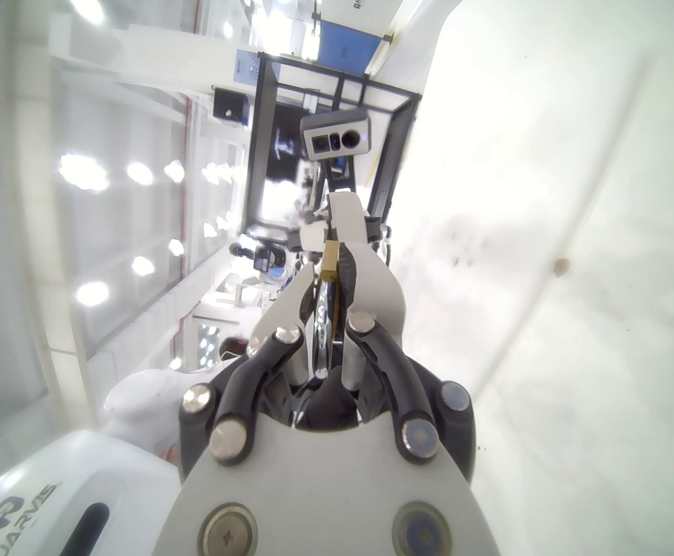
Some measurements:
- What's the z-distance of the spot at x=86, y=359 from the camera, in centimetres? Reply in plain English.
- The image puts the spot at x=86, y=359 at a depth of 312.4 centimetres.
- The spot at x=514, y=258 is how far from the camera, in centimetres? Reply in plain English.
- The spot at x=514, y=258 appears at a camera distance of 22.1 centimetres.
- What's the camera's distance to the spot at x=112, y=370, in centimetres? Reply in plain English.
- Seen from the camera, the spot at x=112, y=370 lies at a depth of 367.5 centimetres.
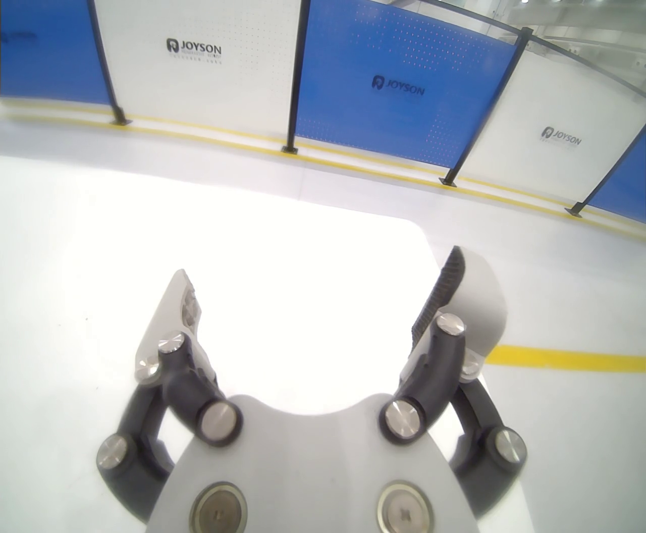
- What's the z-distance of the spot at x=401, y=274 from the camera, in centimetres? Reply in plain English.
- The image puts the spot at x=401, y=274 at a depth of 32.1 centimetres.
- The spot at x=286, y=53 is how far from the camera, in centimetres? Reply in plain English.
- The spot at x=286, y=53 appears at a camera distance of 166.9 centimetres.
- What's the camera's distance to the spot at x=471, y=236, in centimetres? Reply in plain English.
- Seen from the camera, the spot at x=471, y=236 lies at a depth of 168.6 centimetres.
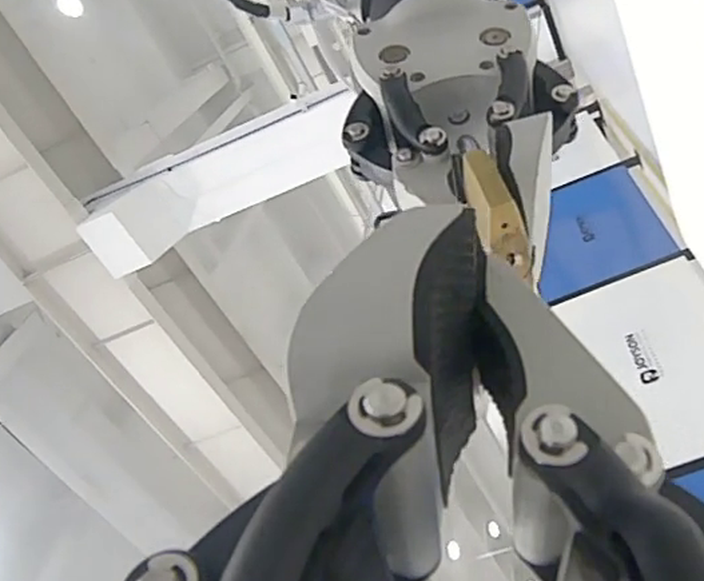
- What's the z-distance of the spot at x=623, y=163 from the camera, in centimetres? Reply in plain English.
- The image puts the spot at x=623, y=163 at a depth of 459.4 centimetres.
- The spot at x=402, y=323 is how far from the camera, in centimetres? Reply in plain English.
- The spot at x=402, y=323 appears at a camera distance of 10.5 centimetres.
- What's the camera's distance to the spot at x=681, y=325, in centimetres? Reply in plain English.
- Seen from the camera, the spot at x=681, y=325 lies at a depth of 311.3 centimetres.
